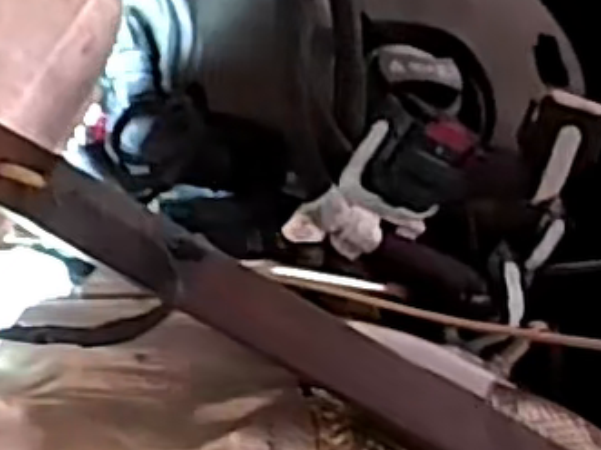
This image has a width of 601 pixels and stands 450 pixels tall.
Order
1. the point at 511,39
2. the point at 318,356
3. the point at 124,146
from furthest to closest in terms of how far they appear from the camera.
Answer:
the point at 511,39
the point at 124,146
the point at 318,356

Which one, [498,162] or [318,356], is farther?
[498,162]

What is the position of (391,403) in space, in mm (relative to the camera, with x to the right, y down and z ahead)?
(40, 80, 493)

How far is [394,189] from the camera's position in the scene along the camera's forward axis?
0.493 metres

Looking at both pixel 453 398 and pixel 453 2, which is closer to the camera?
pixel 453 398

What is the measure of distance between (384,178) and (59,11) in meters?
0.164

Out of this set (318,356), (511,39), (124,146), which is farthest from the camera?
(511,39)

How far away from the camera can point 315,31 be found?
0.536 m

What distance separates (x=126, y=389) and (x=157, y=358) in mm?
20

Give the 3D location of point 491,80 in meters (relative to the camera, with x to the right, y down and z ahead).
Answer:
(0.104, -0.080, 0.619)

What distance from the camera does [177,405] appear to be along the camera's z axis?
1.595 feet

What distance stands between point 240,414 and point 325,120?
0.149m

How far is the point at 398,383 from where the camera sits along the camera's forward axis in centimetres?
49.5

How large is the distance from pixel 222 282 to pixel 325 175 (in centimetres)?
9.8

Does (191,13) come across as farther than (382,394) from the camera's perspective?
Yes

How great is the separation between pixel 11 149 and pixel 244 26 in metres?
0.176

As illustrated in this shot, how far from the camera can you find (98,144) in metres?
0.514

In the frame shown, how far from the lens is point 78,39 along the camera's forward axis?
18.88 inches

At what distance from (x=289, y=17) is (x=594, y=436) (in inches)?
11.58

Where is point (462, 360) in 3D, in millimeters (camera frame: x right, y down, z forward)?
(78, 66, 547)

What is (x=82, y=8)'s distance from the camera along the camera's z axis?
477mm

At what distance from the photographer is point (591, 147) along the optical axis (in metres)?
0.549

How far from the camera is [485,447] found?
50.8 centimetres
